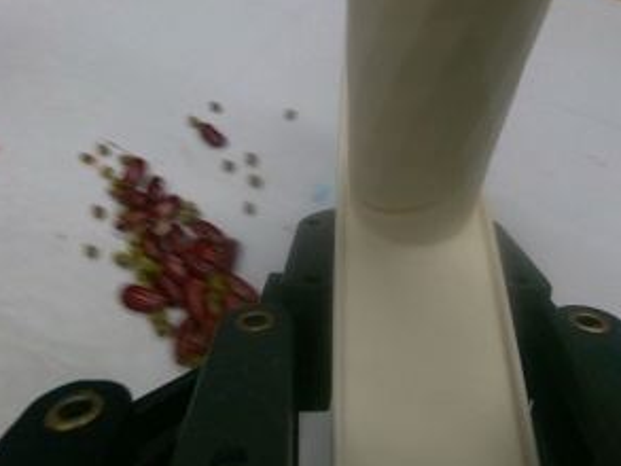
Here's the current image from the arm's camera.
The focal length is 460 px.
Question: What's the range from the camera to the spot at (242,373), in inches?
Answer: 2.5 in.

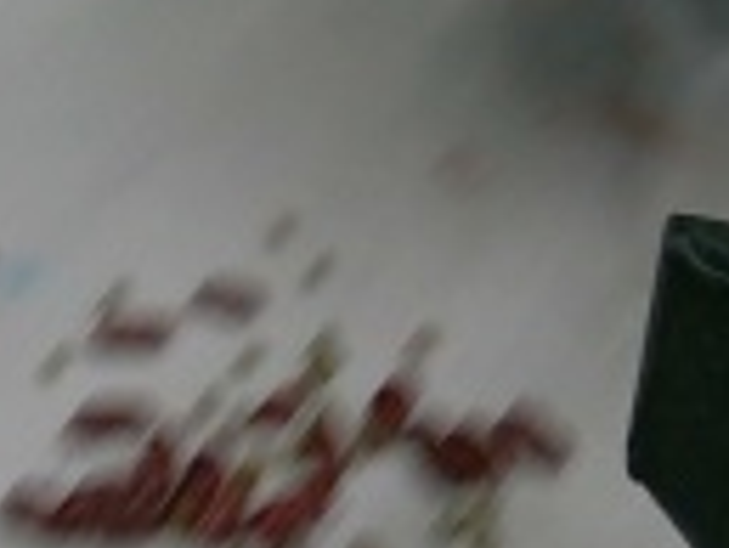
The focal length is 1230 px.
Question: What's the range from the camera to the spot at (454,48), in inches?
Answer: 13.1 in.

